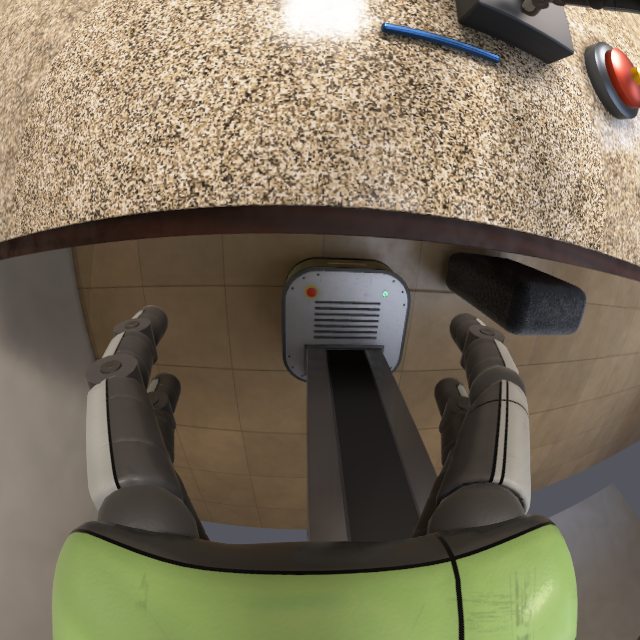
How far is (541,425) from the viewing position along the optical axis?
1695 millimetres

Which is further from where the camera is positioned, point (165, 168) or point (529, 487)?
point (165, 168)

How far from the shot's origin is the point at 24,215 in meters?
0.22

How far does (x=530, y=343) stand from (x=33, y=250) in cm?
200.7

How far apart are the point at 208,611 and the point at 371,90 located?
0.30 m

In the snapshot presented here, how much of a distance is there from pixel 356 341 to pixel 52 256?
1.46 metres

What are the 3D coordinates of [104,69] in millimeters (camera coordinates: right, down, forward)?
(-230, -267, 167)

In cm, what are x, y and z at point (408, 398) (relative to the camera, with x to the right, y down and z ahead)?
(47.5, 42.1, 148.6)

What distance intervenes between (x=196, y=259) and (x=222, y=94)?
3.489 feet

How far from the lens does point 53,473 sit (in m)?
0.85

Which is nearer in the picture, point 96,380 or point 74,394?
point 96,380

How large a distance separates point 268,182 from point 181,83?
0.459ft

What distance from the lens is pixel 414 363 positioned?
140.2cm

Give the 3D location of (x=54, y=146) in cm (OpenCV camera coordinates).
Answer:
(-30.3, -19.8, 19.2)

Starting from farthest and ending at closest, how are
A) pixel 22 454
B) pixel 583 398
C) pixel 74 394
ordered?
pixel 583 398, pixel 74 394, pixel 22 454

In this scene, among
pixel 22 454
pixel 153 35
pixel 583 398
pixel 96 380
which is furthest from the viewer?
pixel 583 398

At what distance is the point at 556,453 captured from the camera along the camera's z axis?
1893 mm

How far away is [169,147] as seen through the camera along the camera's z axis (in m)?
0.21

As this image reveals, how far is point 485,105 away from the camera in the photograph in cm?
20.5

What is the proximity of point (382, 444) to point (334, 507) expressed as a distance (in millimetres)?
204

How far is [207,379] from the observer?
139.5cm

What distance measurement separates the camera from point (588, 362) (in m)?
1.50

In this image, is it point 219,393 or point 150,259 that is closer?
point 150,259
